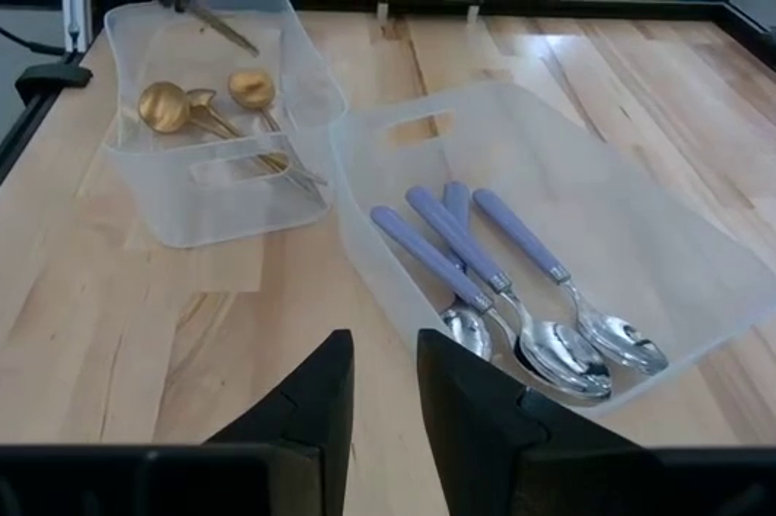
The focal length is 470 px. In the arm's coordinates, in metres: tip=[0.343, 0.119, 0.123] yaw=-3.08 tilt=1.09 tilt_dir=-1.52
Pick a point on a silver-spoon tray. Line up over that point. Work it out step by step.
Silver-spoon tray: pixel (700, 249)
Spot straight below the gripper: (362, 513)
Offset right in the picture ≈ 0.248 m
Offset up in the picture ≈ 0.178 m
Picture right, in the arm's axes = (cos(yaw), sin(yaw)) = (cos(-3.08), sin(-3.08)) = (-0.998, -0.062)
Picture up, in the arm's axes = (-sin(yaw), cos(yaw)) = (0.062, -0.998)
Move = offset right × picture right + offset up × picture up = 0.248 × (-0.998, -0.062) + 0.178 × (0.062, -0.998) = (-0.236, -0.193) m
New position = tip + move = (0.343, 0.119) + (-0.236, -0.193) = (0.107, -0.074) m
Distance to move = √((-0.236)² + (-0.193)²) = 0.305 m
Lined up before the move (within 0.02 m)? 0.305 ≥ 0.02, so no
